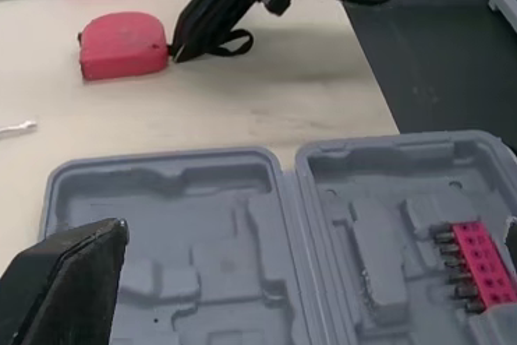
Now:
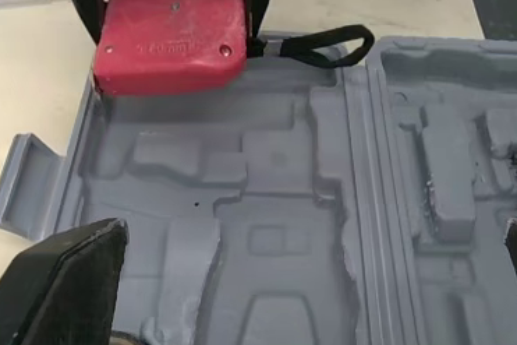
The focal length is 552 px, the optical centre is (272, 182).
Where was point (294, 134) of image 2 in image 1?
[239, 241]
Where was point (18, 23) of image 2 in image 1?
out of view
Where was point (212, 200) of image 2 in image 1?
[170, 314]
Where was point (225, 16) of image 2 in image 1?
moved
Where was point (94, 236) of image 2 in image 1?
on the gripper
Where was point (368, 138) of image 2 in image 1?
[305, 238]
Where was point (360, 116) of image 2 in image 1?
[295, 218]
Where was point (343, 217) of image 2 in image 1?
[291, 315]
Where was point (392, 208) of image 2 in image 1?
[334, 301]
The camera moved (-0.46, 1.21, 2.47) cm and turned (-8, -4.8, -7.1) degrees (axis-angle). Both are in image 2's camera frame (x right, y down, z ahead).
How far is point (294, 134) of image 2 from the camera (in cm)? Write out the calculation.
Match in image 1: (239, 241)
Lens distortion: small
With the camera's turn undone = (239, 241) rotated by (8, 4.8, 7.1) degrees = (283, 162)
Parallax in y = 162 - 134 = 28 px
Pixels from centre = 162 - 182 = -20 px
Depth = (focal length * move down - pixels from centre * move ahead) / parallax = (552 * 1.21 - (-20) * 2.47) / 28 = (667.92 - (-49.4)) / 28 = 717.32 / 28 = 25.6 cm
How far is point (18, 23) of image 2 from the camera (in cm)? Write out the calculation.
Match in image 1: out of view, so can't triangulate
Depth by eye ~ 29.7 cm
